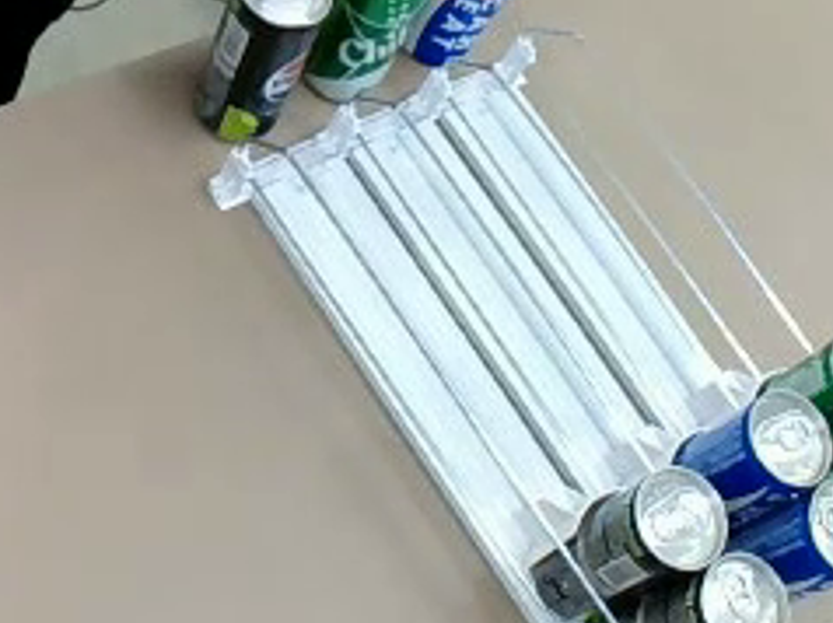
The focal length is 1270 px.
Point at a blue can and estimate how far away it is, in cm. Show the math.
Position in the image: (768, 453)
Opposite edges: (735, 417), (790, 502)
Apparent size = √((790 − 735)² + (502 − 417)²) = 101 px
Actual size ≈ 5.2 cm
Distance = focal length × actual size ÷ apparent size = 1270 × 5.2 ÷ 101 = 65.4 cm
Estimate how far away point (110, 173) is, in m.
0.70
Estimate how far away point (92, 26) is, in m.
1.82
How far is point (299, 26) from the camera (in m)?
0.65
